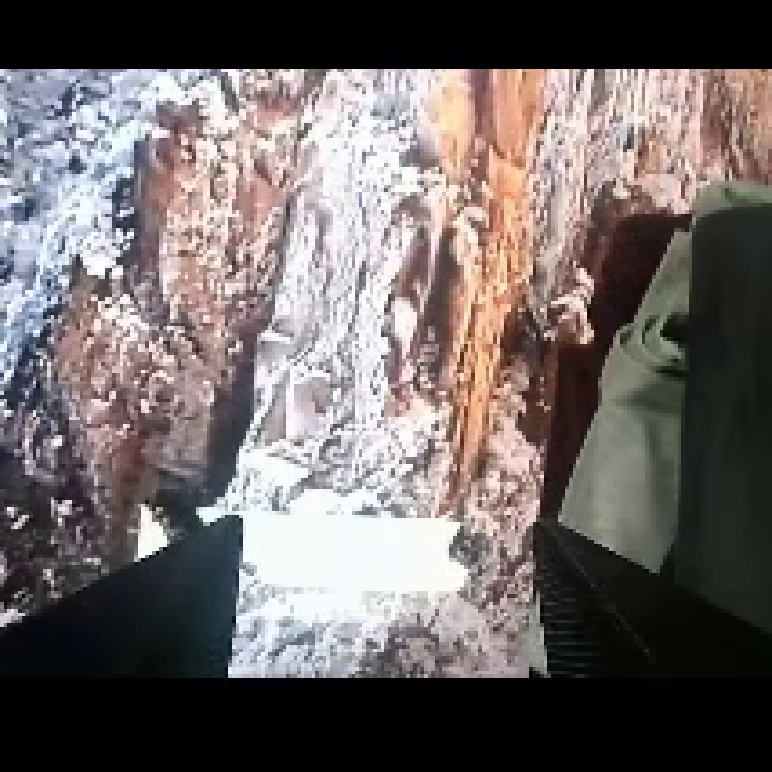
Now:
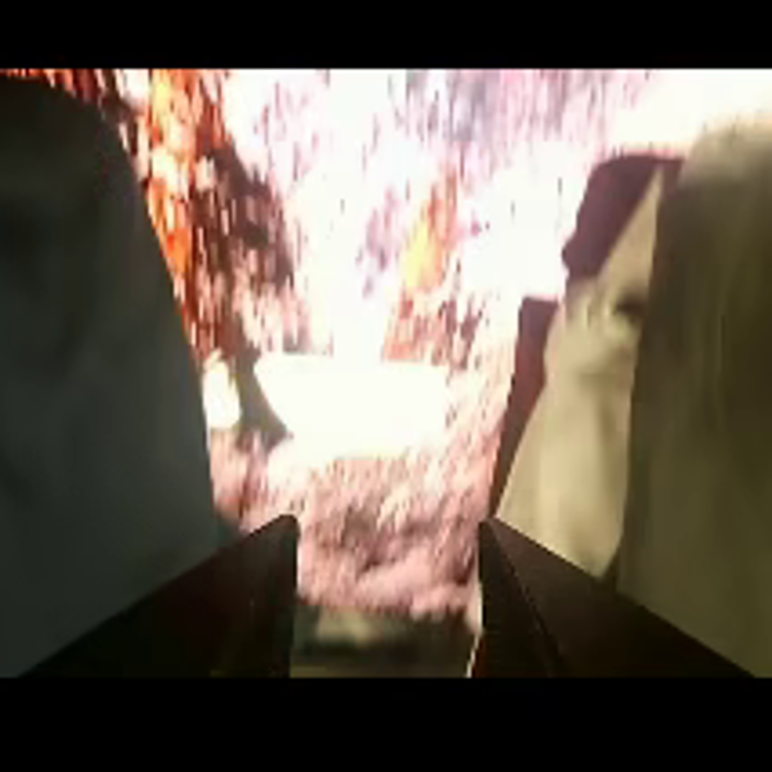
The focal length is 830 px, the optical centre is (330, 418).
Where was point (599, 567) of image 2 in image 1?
[643, 561]
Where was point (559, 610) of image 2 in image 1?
on the gripper
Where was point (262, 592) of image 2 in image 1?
on the gripper
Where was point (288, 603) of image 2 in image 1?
on the gripper
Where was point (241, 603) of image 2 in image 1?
on the gripper
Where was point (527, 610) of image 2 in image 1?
on the gripper
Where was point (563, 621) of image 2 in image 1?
on the gripper
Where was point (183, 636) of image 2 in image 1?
on the gripper
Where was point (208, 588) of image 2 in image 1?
on the gripper
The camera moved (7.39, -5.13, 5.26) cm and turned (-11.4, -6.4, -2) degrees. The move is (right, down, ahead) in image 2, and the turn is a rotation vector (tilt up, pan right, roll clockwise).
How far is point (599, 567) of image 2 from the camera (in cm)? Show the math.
Match in image 1: (643, 561)
Lens distortion: small
With the camera's turn undone = (643, 561) rotated by (11.4, 6.4, 2) degrees = (746, 410)
Shift in y = 410 - 567 = -157 px
Pixels from centre = 410 - 418 = -8 px
Depth = (focal length · move down - pixels from centre · move ahead) / shift = (830 · (-5.13) - (-8) · 5.26) / (-157) = (-4257.9 - (-42.08)) / (-157) = -4215.82 / (-157) = 26.9 cm
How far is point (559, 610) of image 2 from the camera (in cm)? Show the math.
Match in image 1: it moves with the camera, so can't triangulate
Depth by eye ≈ 12.3 cm
